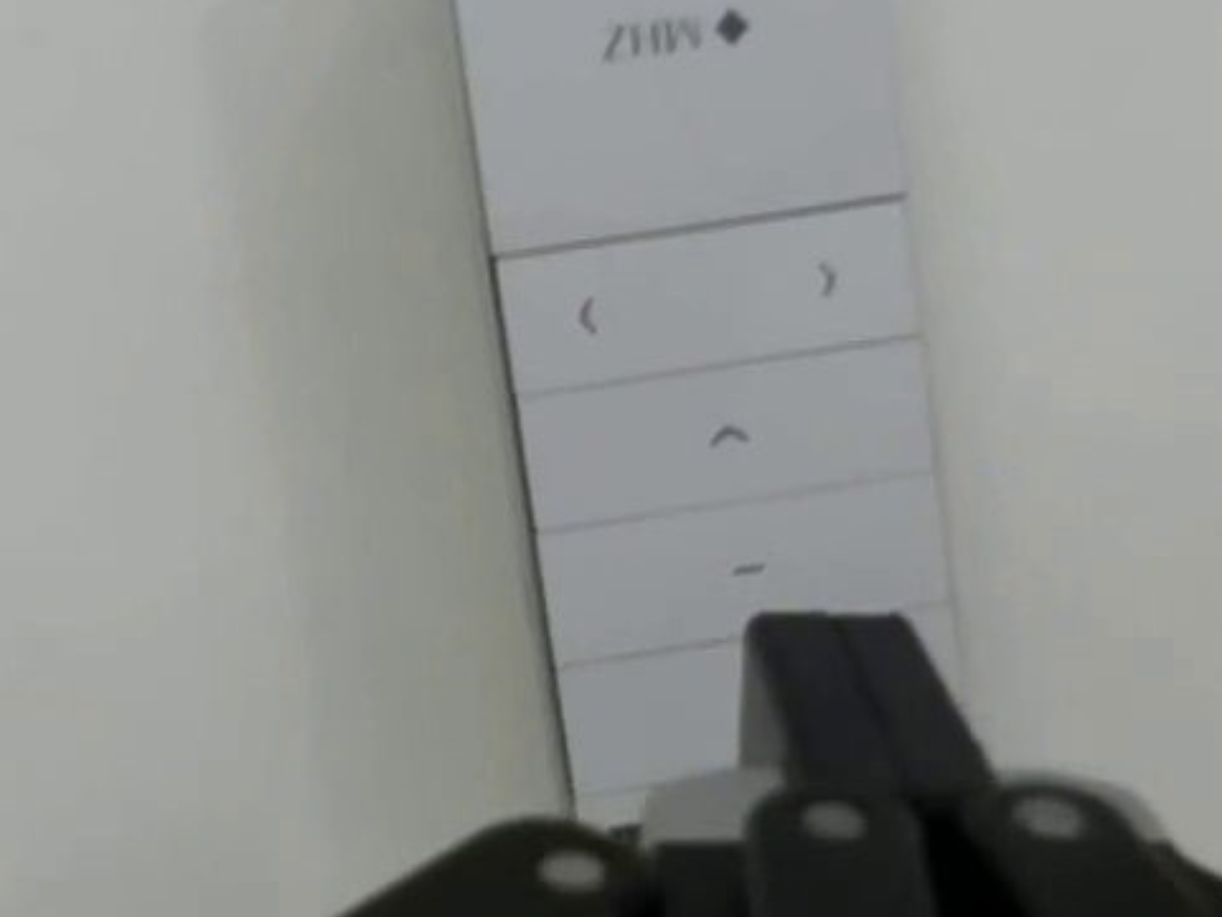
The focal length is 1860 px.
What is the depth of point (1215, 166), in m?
0.202
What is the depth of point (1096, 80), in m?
0.200
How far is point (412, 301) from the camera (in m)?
0.197
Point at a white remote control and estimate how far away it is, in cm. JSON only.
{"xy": [702, 387], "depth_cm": 18.5}
